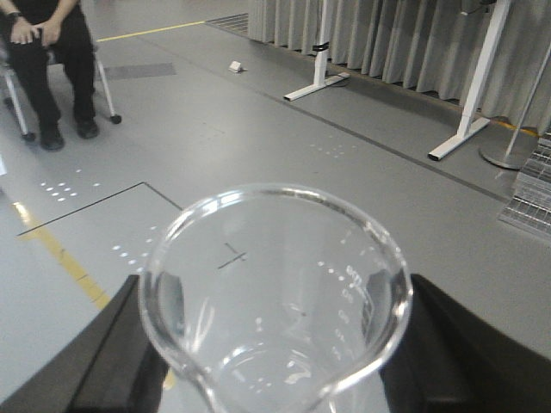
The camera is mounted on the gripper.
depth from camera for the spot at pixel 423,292 0.4 feet
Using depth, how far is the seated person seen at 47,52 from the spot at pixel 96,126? 1.4 feet
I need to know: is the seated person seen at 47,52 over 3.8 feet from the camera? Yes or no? yes
